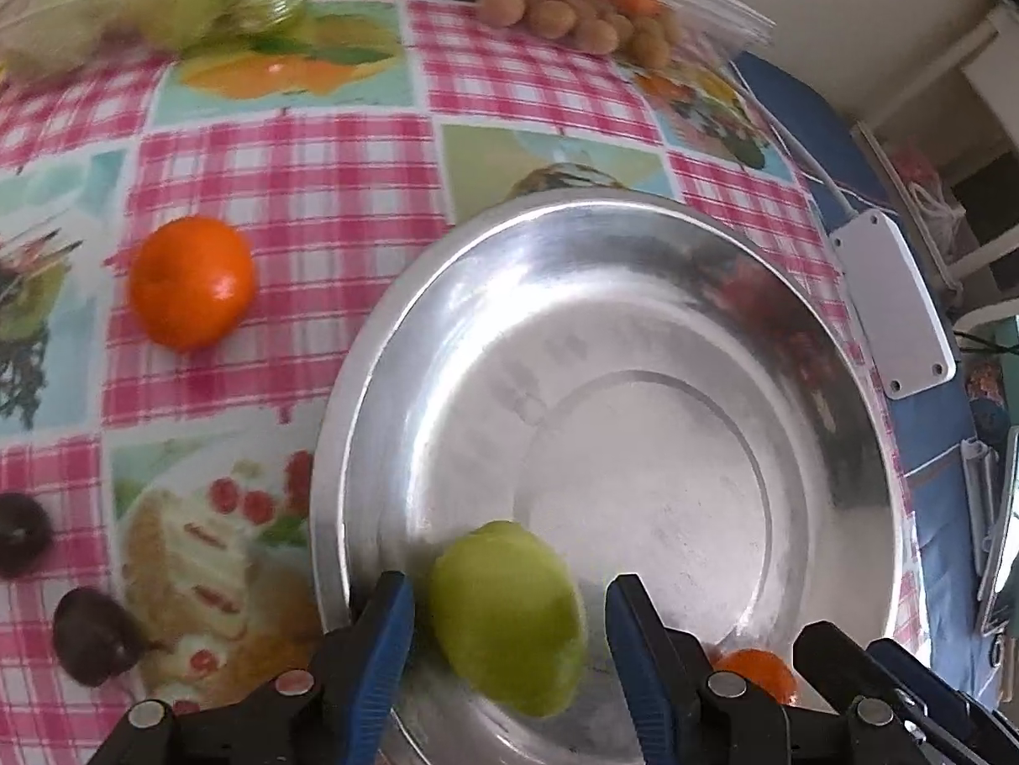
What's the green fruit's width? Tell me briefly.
Roughly 38 mm.
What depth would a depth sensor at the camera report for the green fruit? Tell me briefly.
About 120 mm from the camera.
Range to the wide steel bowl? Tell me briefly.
Around 179 mm.
